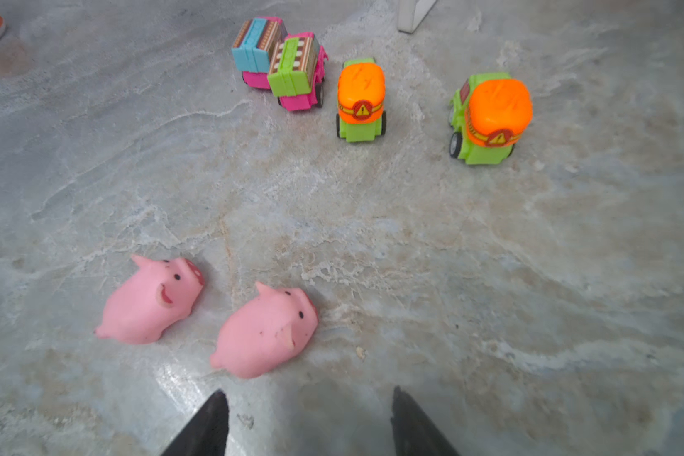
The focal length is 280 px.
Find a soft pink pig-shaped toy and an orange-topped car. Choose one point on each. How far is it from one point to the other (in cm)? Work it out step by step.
Soft pink pig-shaped toy: pixel (155, 298), depth ≈ 12.6 cm
Orange-topped car: pixel (362, 81), depth ≈ 14.8 cm
Difference across the image ≈ 14.3 cm
Depth difference = 14.8 - 12.6 = 2.2 cm
Distance = √(difference across the image² + depth difference²) = √(14.3² + 2.2²) = 14.5 cm
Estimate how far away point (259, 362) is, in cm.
11.8
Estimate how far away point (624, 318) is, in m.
0.125
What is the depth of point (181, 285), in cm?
13.9
